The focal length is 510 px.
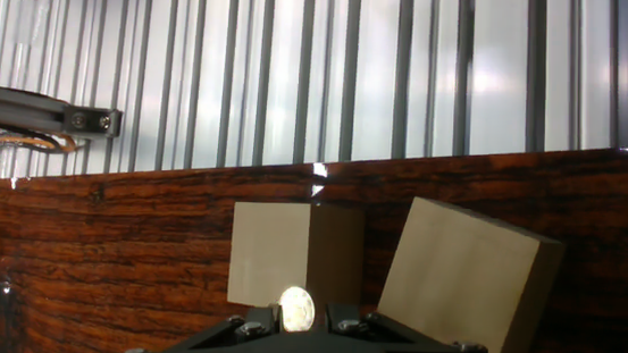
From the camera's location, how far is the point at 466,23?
1.009 feet

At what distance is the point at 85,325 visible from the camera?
0.487m

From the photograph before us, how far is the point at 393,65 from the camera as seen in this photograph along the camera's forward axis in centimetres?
33.2

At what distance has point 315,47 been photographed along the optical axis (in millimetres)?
372

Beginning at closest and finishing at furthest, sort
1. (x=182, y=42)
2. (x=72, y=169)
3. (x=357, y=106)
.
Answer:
1. (x=357, y=106)
2. (x=182, y=42)
3. (x=72, y=169)

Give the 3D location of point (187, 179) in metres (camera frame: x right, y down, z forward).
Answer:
(-0.106, 0.003, 0.430)

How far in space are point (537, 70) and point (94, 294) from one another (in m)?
0.423

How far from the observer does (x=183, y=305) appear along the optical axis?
0.413 m

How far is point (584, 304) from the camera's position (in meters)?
0.250

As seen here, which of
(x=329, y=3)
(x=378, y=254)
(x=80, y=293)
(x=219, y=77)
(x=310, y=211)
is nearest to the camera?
(x=310, y=211)

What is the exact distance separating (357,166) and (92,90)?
0.341 metres

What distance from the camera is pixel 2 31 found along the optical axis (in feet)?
2.268

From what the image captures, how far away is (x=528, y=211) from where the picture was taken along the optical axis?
0.270 metres

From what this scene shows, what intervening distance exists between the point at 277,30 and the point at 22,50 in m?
0.427

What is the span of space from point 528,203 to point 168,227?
0.290m

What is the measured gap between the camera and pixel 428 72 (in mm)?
317

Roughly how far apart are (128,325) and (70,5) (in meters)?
0.375

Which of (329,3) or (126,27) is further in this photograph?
(126,27)

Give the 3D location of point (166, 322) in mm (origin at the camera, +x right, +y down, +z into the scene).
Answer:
(-121, 120, 422)

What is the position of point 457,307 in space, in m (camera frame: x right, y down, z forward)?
(0.063, 0.057, 0.227)

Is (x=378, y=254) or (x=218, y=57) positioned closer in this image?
(x=378, y=254)

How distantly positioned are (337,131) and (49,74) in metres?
0.416

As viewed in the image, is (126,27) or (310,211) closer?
(310,211)
